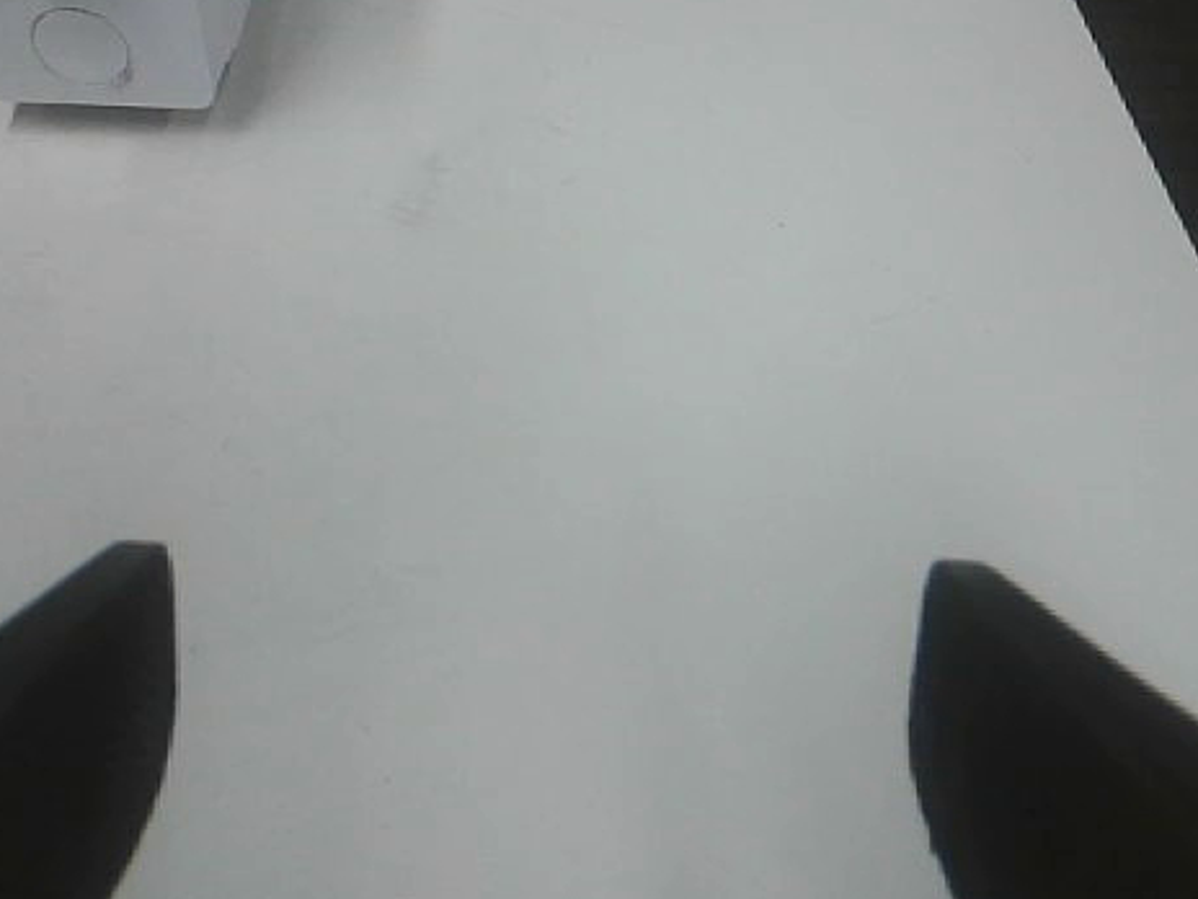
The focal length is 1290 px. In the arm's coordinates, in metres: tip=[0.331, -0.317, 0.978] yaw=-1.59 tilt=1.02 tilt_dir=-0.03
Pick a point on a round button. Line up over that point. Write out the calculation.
Round button: pixel (81, 45)
Where the gripper would land: below the picture
Offset right in the picture: about -0.172 m
Offset up in the picture: about 0.335 m
Picture right, in the arm's axes = (cos(yaw), sin(yaw)) = (cos(-1.59), sin(-1.59)) = (-0.019, -1.000)
Picture up, in the arm's axes = (-sin(yaw), cos(yaw)) = (1.000, -0.019)
Move = offset right * picture right + offset up * picture up = -0.172 * (-0.019, -1.000) + 0.335 * (1.000, -0.019) = (0.338, 0.166) m
Target = tip + move = (0.331, -0.317) + (0.338, 0.166) = (0.669, -0.151) m
Distance to move = sqrt(0.338^2 + 0.166^2) = 0.377 m
Lined up before moving (within 0.02 m)? 0.377 >= 0.02, so no
